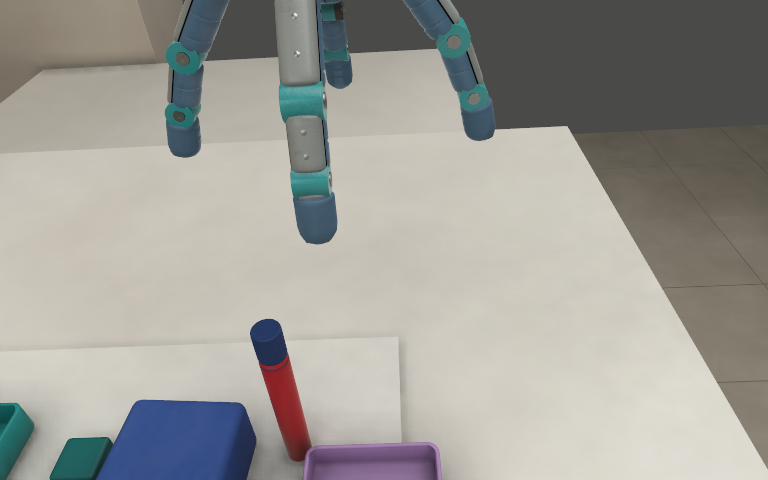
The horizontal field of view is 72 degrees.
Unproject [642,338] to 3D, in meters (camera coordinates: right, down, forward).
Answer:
(0.221, 0.084, 0.457)

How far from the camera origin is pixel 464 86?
0.242 m

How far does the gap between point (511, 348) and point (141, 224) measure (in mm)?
441

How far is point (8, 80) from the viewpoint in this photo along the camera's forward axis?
4.603 ft

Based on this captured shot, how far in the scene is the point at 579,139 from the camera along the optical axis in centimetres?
219.6

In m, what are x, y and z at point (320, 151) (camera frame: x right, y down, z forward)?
(-0.023, -0.032, 0.190)

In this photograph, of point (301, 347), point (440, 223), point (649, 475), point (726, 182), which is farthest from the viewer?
point (726, 182)

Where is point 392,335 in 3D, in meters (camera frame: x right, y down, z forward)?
(0.008, 0.085, 0.474)

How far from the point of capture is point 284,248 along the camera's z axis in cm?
57.6

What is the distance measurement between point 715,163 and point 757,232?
419 millimetres

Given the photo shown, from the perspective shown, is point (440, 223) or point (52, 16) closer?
point (440, 223)

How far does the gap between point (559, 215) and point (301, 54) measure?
1.550 feet

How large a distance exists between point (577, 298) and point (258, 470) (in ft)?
1.030

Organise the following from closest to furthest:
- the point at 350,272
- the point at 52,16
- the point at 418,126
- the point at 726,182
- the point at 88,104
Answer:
the point at 350,272
the point at 418,126
the point at 88,104
the point at 52,16
the point at 726,182

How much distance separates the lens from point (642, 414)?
1.317 ft

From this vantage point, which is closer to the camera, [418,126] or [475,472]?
[475,472]

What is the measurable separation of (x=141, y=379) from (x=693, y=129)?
7.807 feet

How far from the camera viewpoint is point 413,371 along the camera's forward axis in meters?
0.442

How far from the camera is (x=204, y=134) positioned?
105.4 centimetres

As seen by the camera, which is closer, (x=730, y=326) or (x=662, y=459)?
(x=662, y=459)

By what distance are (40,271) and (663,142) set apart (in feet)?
7.247

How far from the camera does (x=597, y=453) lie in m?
0.379

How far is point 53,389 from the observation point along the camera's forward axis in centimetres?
44.0
